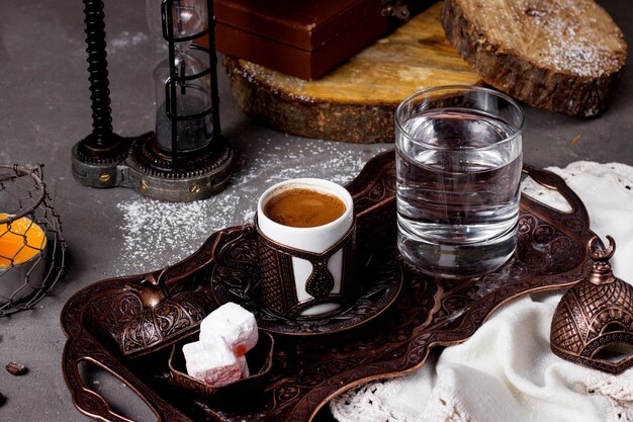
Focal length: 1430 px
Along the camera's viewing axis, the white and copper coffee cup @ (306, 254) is 83 cm out.
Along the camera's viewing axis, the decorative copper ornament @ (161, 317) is 82 cm out.
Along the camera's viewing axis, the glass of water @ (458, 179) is 87 cm out.
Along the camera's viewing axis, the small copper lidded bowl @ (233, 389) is 79 cm out.
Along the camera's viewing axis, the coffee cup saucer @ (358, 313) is 85 cm out.
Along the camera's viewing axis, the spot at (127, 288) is 88 cm out.
